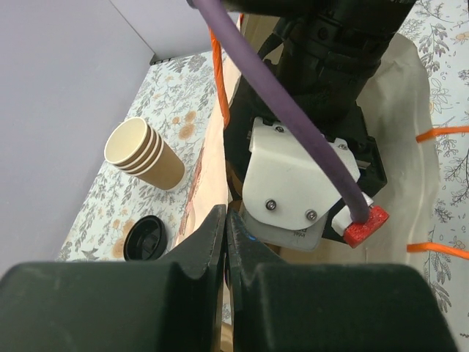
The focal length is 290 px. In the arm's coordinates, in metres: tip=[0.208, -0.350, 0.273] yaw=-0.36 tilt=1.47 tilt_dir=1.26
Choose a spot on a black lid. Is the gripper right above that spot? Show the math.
Black lid: at (145, 243)
Where the gripper would land: (322, 300)
Gap right in the image ≈ -0.284 m
Gap up in the image ≈ 0.113 m
Image right, in the arm's axes = (cos(yaw), sin(yaw)) = (cos(-0.36), sin(-0.36)) = (0.936, -0.352)
Image up, in the arm's axes = (-sin(yaw), cos(yaw)) = (0.352, 0.936)
Move = gap right · image right + gap up · image up = -0.284 · (0.936, -0.352) + 0.113 · (0.352, 0.936) = (-0.226, 0.206) m
New position = tip + move = (0.208, -0.350) + (-0.226, 0.206) = (-0.018, -0.144) m
Distance to move = √((-0.226)² + 0.206²) = 0.306 m
Lined up (within 0.02 m)? 0.306 ≥ 0.02, so no
